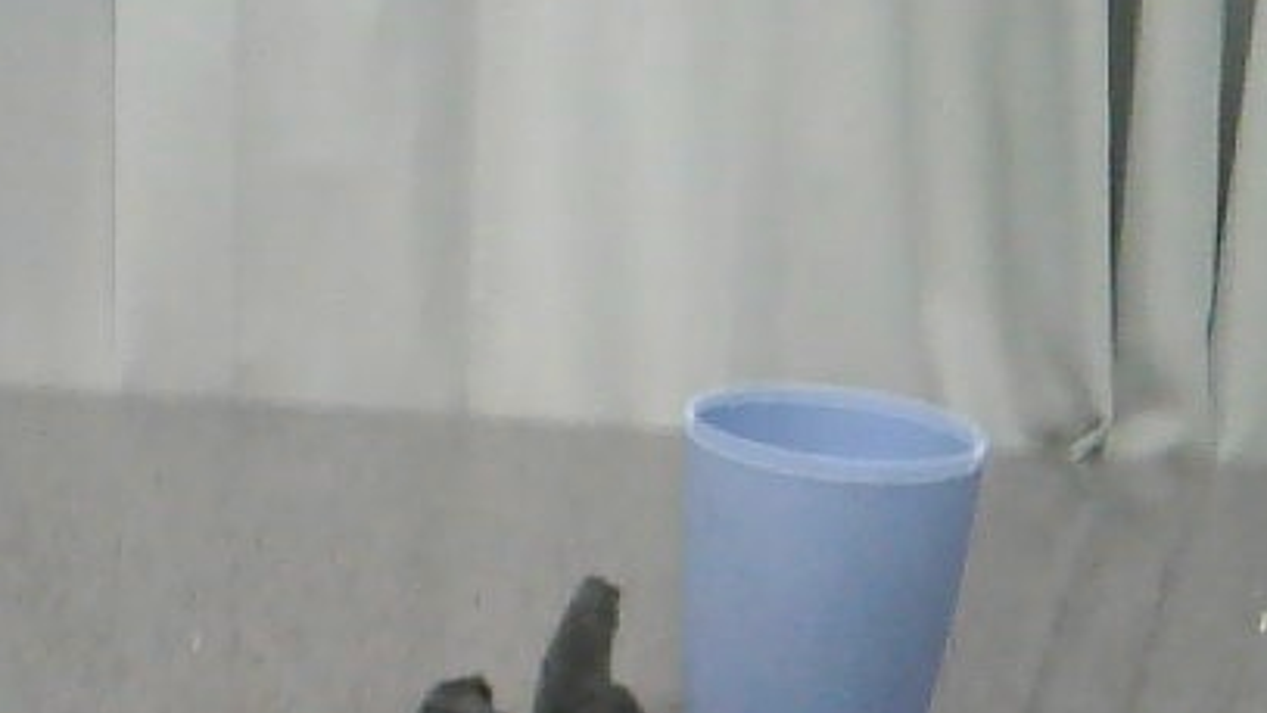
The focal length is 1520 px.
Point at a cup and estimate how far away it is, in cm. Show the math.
Position in the image: (826, 496)
Edge pixels: (686, 616), (951, 619)
Size in pixels = √((951 − 686)² + (619 − 616)²) = 265 px
Real size ≈ 6.7 cm
Distance from the camera = focal length × real size ÷ size in pixels = 1520 × 6.7 ÷ 265 = 38.4 cm
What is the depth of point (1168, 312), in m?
0.80
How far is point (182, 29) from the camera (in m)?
0.75
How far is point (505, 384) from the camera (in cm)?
81.5
